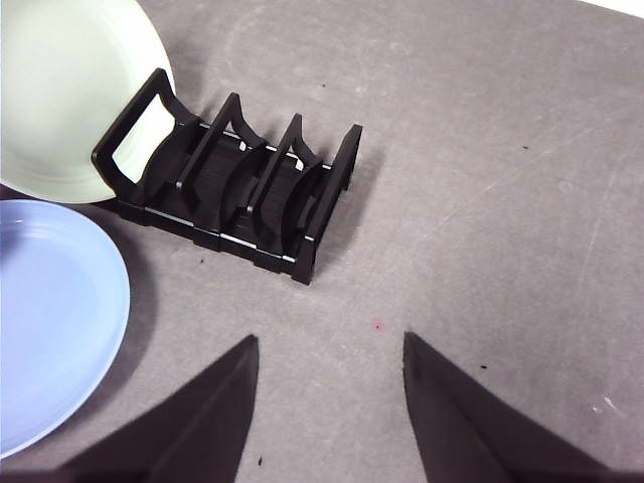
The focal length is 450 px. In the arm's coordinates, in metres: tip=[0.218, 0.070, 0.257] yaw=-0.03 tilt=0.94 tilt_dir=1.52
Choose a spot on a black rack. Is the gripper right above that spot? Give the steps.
Black rack: pixel (254, 200)
Where the gripper would land: (317, 462)
Offset right in the image: about -0.052 m
Offset up in the image: about 0.162 m
Image right, in the arm's axes = (cos(yaw), sin(yaw)) = (cos(-0.03), sin(-0.03)) = (1.000, -0.030)
Image up, in the arm's axes = (-sin(yaw), cos(yaw)) = (0.030, 1.000)
Move = offset right * image right + offset up * image up = -0.052 * (1.000, -0.030) + 0.162 * (0.030, 1.000) = (-0.047, 0.164) m
Target = tip + move = (0.218, 0.070) + (-0.047, 0.164) = (0.171, 0.234) m
Distance to move = sqrt((-0.047)^2 + 0.164^2) = 0.171 m
Lined up (within 0.02 m)? 0.171 >= 0.02, so no
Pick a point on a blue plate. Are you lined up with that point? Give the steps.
Blue plate: pixel (63, 274)
Where the gripper would land: (317, 462)
Offset right in the image: about -0.206 m
Offset up in the image: about 0.130 m
Image right, in the arm's axes = (cos(yaw), sin(yaw)) = (cos(-0.03), sin(-0.03)) = (1.000, -0.030)
Image up, in the arm's axes = (-sin(yaw), cos(yaw)) = (0.030, 1.000)
Move = offset right * image right + offset up * image up = -0.206 * (1.000, -0.030) + 0.130 * (0.030, 1.000) = (-0.202, 0.136) m
Target = tip + move = (0.218, 0.070) + (-0.202, 0.136) = (0.016, 0.206) m
Distance to move = sqrt((-0.202)^2 + 0.136^2) = 0.244 m
Lined up (within 0.02 m)? 0.244 >= 0.02, so no
